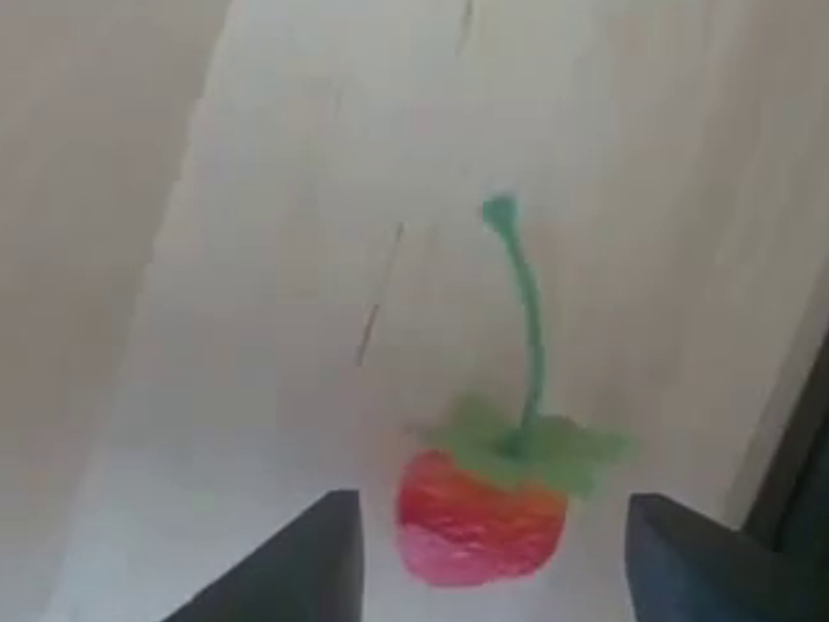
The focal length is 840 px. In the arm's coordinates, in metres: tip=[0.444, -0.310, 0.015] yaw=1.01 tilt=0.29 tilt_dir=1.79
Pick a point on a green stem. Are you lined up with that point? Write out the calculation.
Green stem: pixel (533, 336)
Where the gripper would land: (452, 509)
Gap right in the picture: about 0.014 m
Gap up in the picture: about 0.024 m
Picture right, in the arm's axes = (cos(yaw), sin(yaw)) = (cos(1.01), sin(1.01)) = (0.532, 0.847)
Picture up, in the arm's axes = (-sin(yaw), cos(yaw)) = (-0.847, 0.532)
Move = gap right * picture right + gap up * picture up = 0.014 * (0.532, 0.847) + 0.024 * (-0.847, 0.532) = (-0.013, 0.025) m
Target = tip + move = (0.444, -0.310) + (-0.013, 0.025) = (0.431, -0.285) m
Distance to move = sqrt((-0.013)^2 + 0.025^2) = 0.028 m
Lined up (within 0.02 m)? 0.028 >= 0.02, so no
